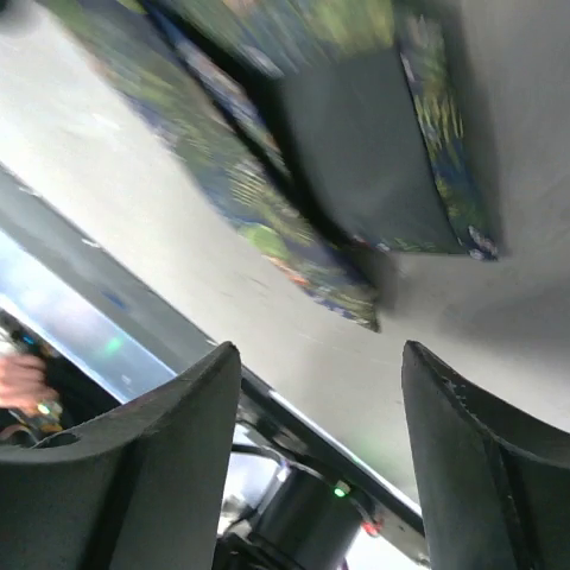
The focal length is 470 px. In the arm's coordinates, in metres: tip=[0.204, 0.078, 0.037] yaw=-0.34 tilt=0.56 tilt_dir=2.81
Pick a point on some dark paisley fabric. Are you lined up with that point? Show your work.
Dark paisley fabric: at (116, 32)
Spot straight below the gripper: (351, 310)
Error right in the picture ≈ -0.073 m
Error up in the picture ≈ 0.076 m
Picture right, in the arm's axes = (cos(yaw), sin(yaw)) = (cos(-0.34), sin(-0.34)) = (0.943, -0.333)
Picture up, in the arm's axes = (-sin(yaw), cos(yaw)) = (0.333, 0.943)
Move = error right * picture right + error up * picture up = -0.073 * (0.943, -0.333) + 0.076 * (0.333, 0.943) = (-0.044, 0.096) m
Target = tip + move = (0.204, 0.078) + (-0.044, 0.096) = (0.160, 0.174) m
Distance to move = sqrt((-0.044)^2 + 0.096^2) = 0.106 m
Lined up (within 0.02 m)? 0.106 >= 0.02, so no
